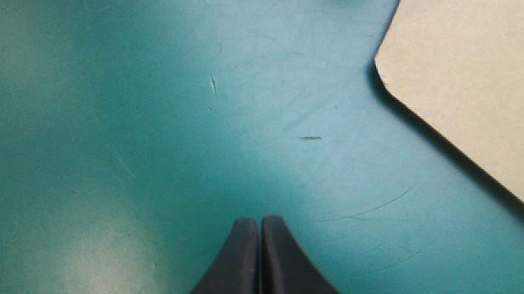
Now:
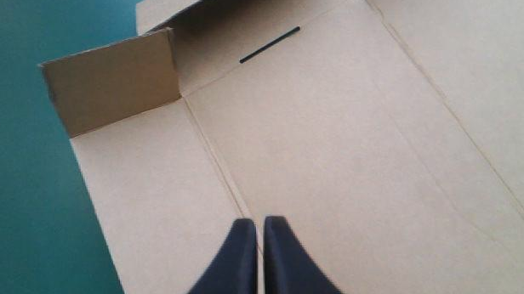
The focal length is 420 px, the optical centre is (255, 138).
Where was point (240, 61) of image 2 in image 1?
out of view
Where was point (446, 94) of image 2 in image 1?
out of view
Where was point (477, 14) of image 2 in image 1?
out of view
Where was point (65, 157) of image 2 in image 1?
out of view
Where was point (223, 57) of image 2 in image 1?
out of view
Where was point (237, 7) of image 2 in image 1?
out of view
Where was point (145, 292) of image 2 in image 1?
out of view
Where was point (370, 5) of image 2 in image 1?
out of view
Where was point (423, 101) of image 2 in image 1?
out of view
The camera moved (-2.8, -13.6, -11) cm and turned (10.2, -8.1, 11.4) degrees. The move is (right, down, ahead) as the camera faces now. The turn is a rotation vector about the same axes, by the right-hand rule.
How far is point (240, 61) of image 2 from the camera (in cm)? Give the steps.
In image 1: out of view, so can't triangulate
Depth by eye ≈ 37.7 cm
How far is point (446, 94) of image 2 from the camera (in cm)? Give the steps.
In image 1: out of view, so can't triangulate
Depth by eye ≈ 32.9 cm
